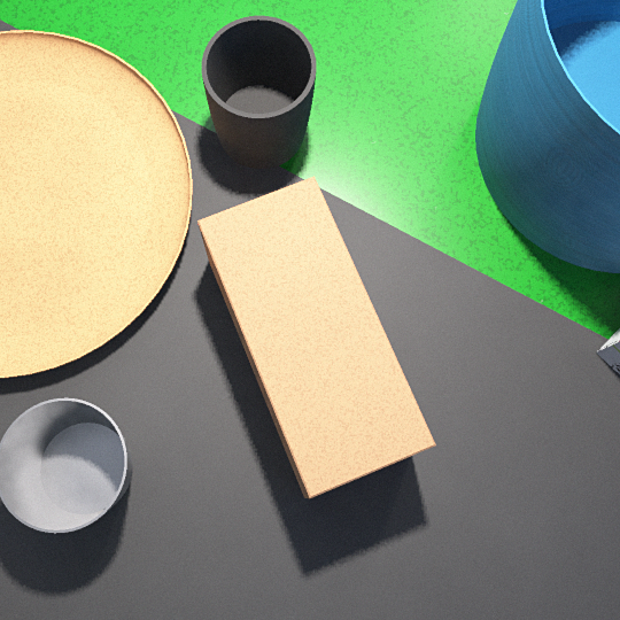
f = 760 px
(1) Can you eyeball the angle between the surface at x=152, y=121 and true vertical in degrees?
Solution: 69 deg.
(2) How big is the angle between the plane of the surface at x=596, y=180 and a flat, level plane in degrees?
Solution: 89 deg.
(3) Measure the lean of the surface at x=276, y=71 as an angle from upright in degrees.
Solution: 4 deg.
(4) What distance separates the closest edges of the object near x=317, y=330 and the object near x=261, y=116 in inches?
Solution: 1.5 inches.
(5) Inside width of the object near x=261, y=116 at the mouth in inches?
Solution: 2.2 inches.
